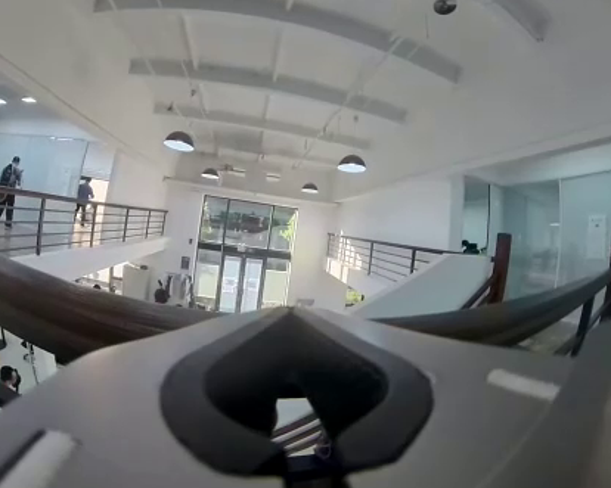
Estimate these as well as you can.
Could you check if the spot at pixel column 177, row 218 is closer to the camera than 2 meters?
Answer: Nope.
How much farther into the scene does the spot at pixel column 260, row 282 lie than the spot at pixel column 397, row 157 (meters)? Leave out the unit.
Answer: 2.37
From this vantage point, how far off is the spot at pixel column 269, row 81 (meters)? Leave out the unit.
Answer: 2.44
